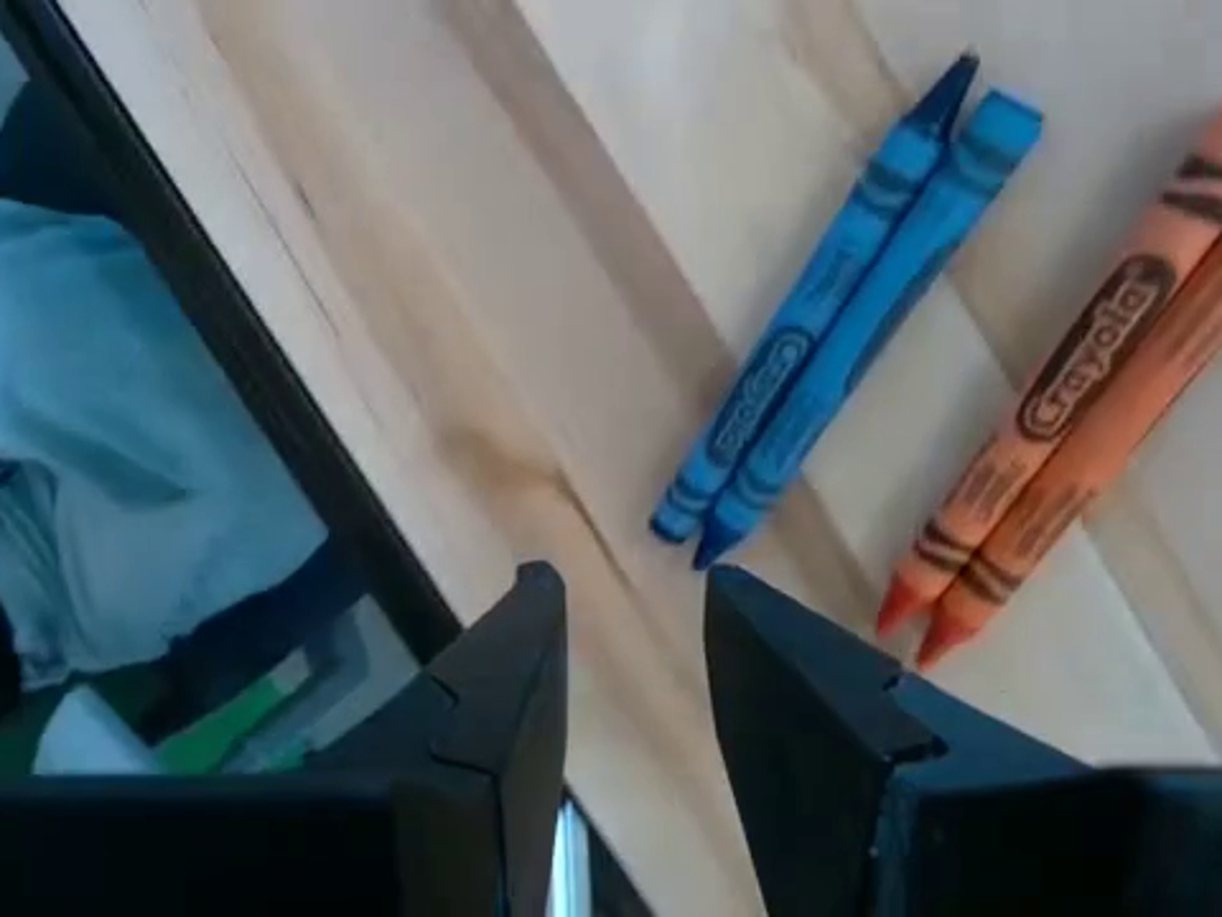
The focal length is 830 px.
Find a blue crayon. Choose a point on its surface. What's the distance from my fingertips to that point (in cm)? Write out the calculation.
Where the fingertips would meet: pixel (649, 600), depth ~ 10.9 cm
Blue crayon: pixel (899, 166), depth ~ 11.7 cm
Forward = object depth - fingertip depth = 11.7 - 10.9 = 0.8 cm
Right of the fingertips ~ 3.6 cm
Down from the fingertips ~ -6.0 cm
Distance = sqrt(forward**2 + right**2 + down**2) = sqrt(0.8**2 + 3.6**2 + (-6.0)**2) = 7.0 cm
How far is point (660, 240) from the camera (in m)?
0.145
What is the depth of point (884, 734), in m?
0.063
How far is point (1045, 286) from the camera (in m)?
0.120
